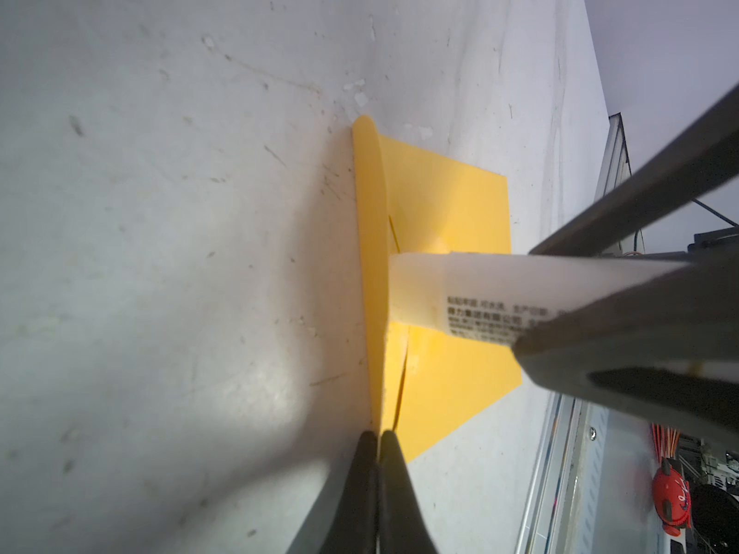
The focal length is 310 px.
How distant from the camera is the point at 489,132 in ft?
0.55

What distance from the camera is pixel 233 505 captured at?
7.3 cm

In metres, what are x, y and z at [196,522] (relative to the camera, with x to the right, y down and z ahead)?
(-0.037, 0.049, 0.068)

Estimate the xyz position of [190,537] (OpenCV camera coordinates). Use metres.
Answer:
(-0.038, 0.052, 0.068)

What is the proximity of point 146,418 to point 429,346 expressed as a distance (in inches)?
3.50

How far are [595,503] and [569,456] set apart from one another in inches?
2.96

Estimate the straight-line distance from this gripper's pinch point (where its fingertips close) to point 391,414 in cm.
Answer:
1.2

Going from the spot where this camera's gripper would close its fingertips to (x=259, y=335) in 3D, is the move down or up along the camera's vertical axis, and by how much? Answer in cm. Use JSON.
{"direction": "up", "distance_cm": 3.5}

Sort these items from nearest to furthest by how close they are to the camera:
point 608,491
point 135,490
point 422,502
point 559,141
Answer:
1. point 135,490
2. point 422,502
3. point 559,141
4. point 608,491

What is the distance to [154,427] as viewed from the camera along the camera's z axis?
0.210 feet

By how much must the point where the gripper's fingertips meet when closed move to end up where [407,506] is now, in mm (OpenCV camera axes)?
(5, -4, -29)

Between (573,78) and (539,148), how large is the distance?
0.15 m

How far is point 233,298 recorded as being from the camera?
2.95 inches

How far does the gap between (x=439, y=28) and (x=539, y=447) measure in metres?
0.23

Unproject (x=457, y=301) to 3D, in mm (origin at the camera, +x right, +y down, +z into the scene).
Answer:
(25, 6, 87)

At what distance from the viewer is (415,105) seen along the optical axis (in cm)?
12.6

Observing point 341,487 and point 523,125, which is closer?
point 341,487

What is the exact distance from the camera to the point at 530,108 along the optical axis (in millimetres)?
213

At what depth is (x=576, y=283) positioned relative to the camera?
7.1 centimetres

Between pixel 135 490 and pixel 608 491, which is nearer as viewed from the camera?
pixel 135 490

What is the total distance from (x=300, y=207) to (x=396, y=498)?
0.234 feet

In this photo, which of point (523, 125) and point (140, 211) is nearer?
point (140, 211)

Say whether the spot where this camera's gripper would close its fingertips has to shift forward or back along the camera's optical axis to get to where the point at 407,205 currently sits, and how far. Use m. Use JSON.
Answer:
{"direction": "forward", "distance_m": 0.021}

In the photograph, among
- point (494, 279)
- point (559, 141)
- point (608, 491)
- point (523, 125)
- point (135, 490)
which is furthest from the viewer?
point (608, 491)

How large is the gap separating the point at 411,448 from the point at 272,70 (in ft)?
0.40

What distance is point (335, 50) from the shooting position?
3.89 inches

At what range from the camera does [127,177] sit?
6.2 cm
